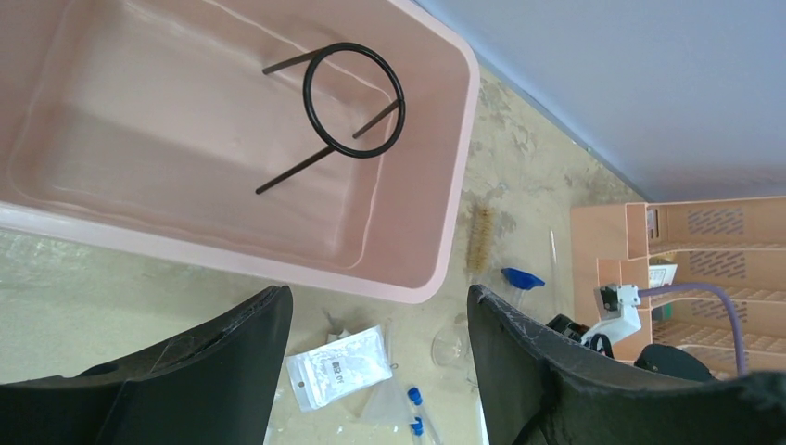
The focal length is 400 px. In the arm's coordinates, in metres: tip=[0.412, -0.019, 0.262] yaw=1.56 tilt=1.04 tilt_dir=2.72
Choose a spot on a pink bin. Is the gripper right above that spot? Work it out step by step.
Pink bin: at (151, 127)
Going straight down, the gripper lands at: (229, 273)
Error right in the picture: about -0.066 m
Error up in the picture: about 0.116 m
Picture right, in the arm's axes = (cos(yaw), sin(yaw)) = (cos(1.56), sin(1.56)) = (0.011, 1.000)
Picture up, in the arm's axes = (-sin(yaw), cos(yaw)) = (-1.000, 0.011)
Move = error right * picture right + error up * picture up = -0.066 * (0.011, 1.000) + 0.116 * (-1.000, 0.011) = (-0.117, -0.065) m
New position = tip + move = (0.412, -0.019) + (-0.117, -0.065) = (0.295, -0.084) m
Length of the move = sqrt((-0.117)^2 + (-0.065)^2) = 0.134 m
Lined up (within 0.02 m)? 0.134 >= 0.02, so no
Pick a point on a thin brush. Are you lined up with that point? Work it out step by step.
Thin brush: at (481, 235)
Going straight down, the gripper lands at: (229, 273)
Error right in the picture: about 0.308 m
Error up in the picture: about 0.044 m
Picture right, in the arm's axes = (cos(yaw), sin(yaw)) = (cos(1.56), sin(1.56)) = (0.011, 1.000)
Picture up, in the arm's axes = (-sin(yaw), cos(yaw)) = (-1.000, 0.011)
Move = error right * picture right + error up * picture up = 0.308 * (0.011, 1.000) + 0.044 * (-1.000, 0.011) = (-0.041, 0.308) m
New position = tip + move = (0.412, -0.019) + (-0.041, 0.308) = (0.371, 0.289) m
Length of the move = sqrt((-0.041)^2 + 0.308^2) = 0.311 m
Lined up (within 0.02 m)? 0.311 >= 0.02, so no
